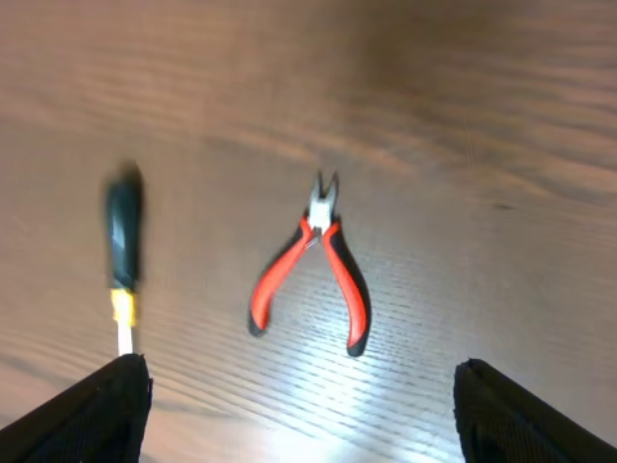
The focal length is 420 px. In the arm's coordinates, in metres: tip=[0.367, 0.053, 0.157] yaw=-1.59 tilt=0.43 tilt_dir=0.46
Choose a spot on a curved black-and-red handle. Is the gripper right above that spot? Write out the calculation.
Curved black-and-red handle: at (342, 261)
Where the gripper would land: (358, 266)
Offset right in the picture ≈ -0.009 m
Offset up in the picture ≈ 0.004 m
Picture right, in the arm's axes = (cos(yaw), sin(yaw)) = (cos(-1.59), sin(-1.59)) = (-0.019, -1.000)
Picture up, in the arm's axes = (-sin(yaw), cos(yaw)) = (1.000, -0.019)
Move = offset right × picture right + offset up × picture up = -0.009 × (-0.019, -1.000) + 0.004 × (1.000, -0.019) = (0.004, 0.009) m
Target = tip + move = (0.367, 0.053) + (0.004, 0.009) = (0.371, 0.062) m
Distance to move = √(0.004² + 0.009²) = 0.010 m
Lined up (within 0.02 m)? 0.010 < 0.02, so yes
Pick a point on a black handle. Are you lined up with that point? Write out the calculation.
Black handle: at (125, 197)
Where the gripper would land: (358, 266)
Offset right in the picture ≈ -0.151 m
Offset up in the picture ≈ 0.041 m
Picture right, in the arm's axes = (cos(yaw), sin(yaw)) = (cos(-1.59), sin(-1.59)) = (-0.019, -1.000)
Picture up, in the arm's axes = (-sin(yaw), cos(yaw)) = (1.000, -0.019)
Move = offset right × picture right + offset up × picture up = -0.151 × (-0.019, -1.000) + 0.041 × (1.000, -0.019) = (0.044, 0.150) m
Target = tip + move = (0.367, 0.053) + (0.044, 0.150) = (0.411, 0.203) m
Distance to move = √(0.044² + 0.150²) = 0.156 m
Lined up (within 0.02 m)? 0.156 ≥ 0.02, so no
